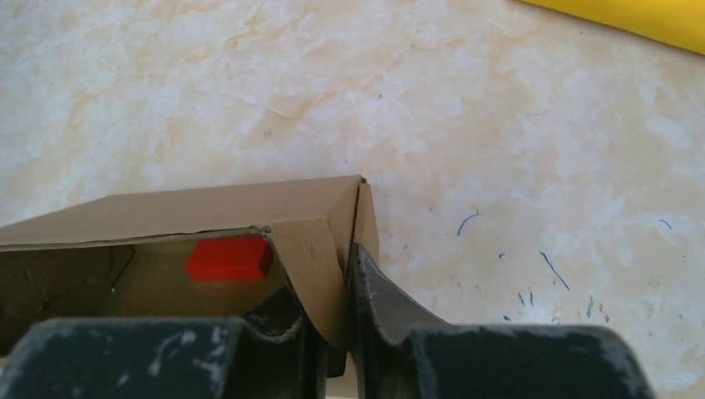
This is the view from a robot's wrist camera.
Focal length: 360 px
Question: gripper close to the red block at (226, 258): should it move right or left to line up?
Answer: left

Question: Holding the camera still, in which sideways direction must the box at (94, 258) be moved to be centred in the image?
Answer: right

